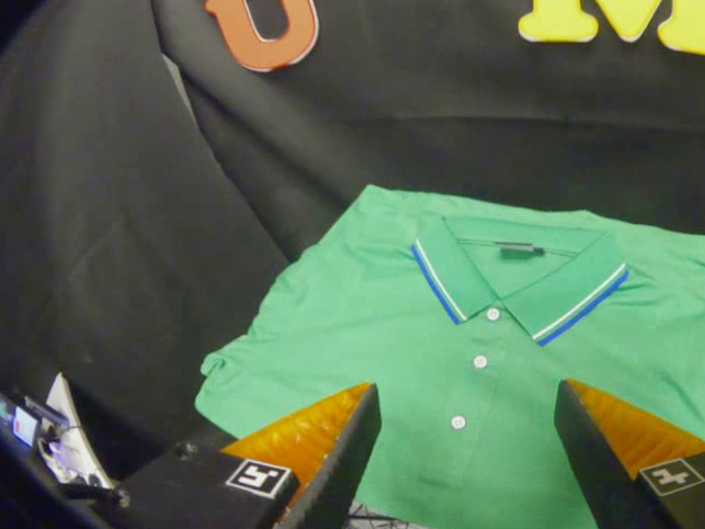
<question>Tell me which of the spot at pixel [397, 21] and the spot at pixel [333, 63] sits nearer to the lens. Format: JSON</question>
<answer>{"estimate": "spot at pixel [397, 21]"}</answer>
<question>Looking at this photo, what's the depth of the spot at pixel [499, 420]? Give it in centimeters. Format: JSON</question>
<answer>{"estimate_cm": 18.6}</answer>
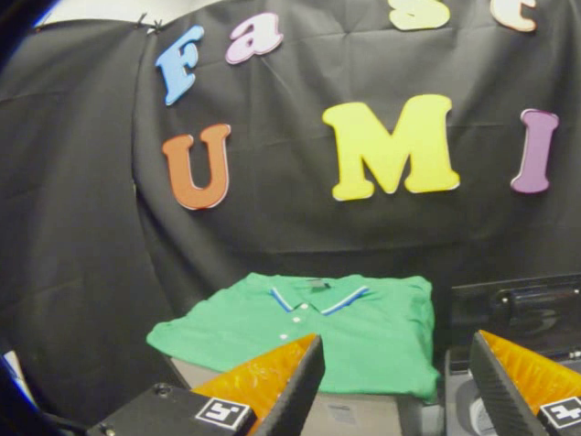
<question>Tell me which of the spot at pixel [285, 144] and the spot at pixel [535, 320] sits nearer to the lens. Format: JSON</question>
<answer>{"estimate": "spot at pixel [535, 320]"}</answer>
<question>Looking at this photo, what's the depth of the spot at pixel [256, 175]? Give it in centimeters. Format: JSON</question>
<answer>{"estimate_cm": 93.4}</answer>
